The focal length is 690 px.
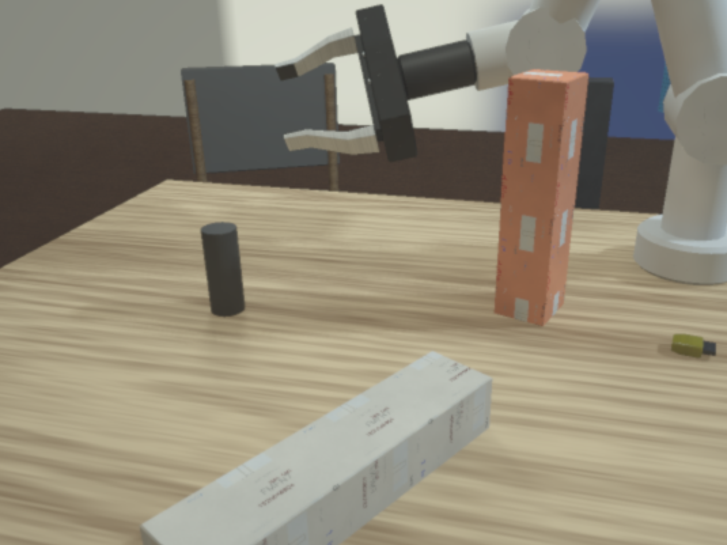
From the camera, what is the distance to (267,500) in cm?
30.6

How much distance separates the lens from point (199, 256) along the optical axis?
0.66 m

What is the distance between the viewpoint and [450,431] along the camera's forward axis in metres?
0.37

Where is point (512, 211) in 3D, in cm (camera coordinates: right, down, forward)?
(10.9, -4.4, 49.6)

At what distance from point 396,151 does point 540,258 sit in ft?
0.61

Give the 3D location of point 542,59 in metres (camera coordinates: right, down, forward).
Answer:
(0.159, -0.189, 0.602)

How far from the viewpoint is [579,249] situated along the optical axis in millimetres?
653

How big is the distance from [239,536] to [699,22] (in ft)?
1.58

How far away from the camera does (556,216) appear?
48.4 centimetres

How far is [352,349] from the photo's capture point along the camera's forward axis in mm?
493

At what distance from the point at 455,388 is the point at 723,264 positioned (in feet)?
1.04

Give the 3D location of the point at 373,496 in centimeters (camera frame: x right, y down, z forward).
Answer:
(0.5, 11.0, 33.6)

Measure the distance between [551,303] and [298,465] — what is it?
268mm

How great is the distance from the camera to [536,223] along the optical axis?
0.49 m

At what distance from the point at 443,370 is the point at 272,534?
0.15 meters

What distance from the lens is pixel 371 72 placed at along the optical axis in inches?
24.07

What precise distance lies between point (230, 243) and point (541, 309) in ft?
0.79

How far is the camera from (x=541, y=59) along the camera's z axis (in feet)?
1.98
